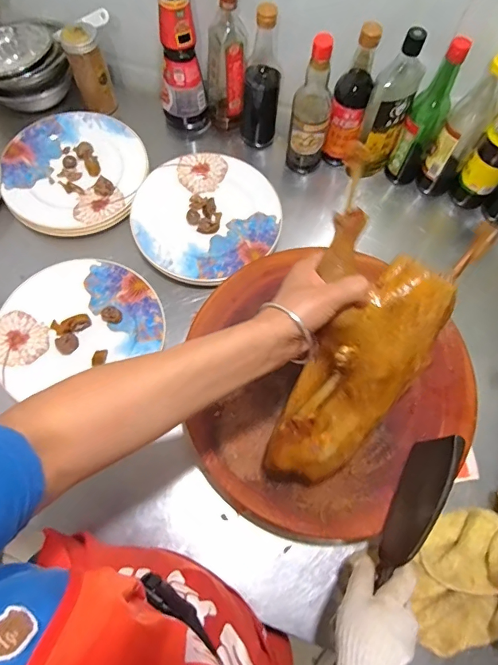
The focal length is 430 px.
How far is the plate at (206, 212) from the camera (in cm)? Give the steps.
Endpoints: (129, 219), (282, 219)
Real span ~ 26.6 cm
Span in the image = 282 - 129 = 153 px
Distance from the camera = focal length * real span / span in the image = 430 * 26.6 / 153 = 74.8 cm
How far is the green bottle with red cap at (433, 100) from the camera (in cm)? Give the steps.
Endpoints: (463, 35), (395, 184)
Real span ~ 27.2 cm
Span in the image = sqrt((463 - 395)**2 + (184 - 35)**2) = 164 px
Distance from the camera = focal length * real span / span in the image = 430 * 27.2 / 164 = 71.3 cm
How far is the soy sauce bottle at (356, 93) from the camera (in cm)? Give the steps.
Endpoints: (374, 21), (330, 164)
Real span ~ 25.5 cm
Span in the image = sqrt((374 - 330)**2 + (164 - 21)**2) = 150 px
Distance from the camera = focal length * real span / span in the image = 430 * 25.5 / 150 = 73.1 cm
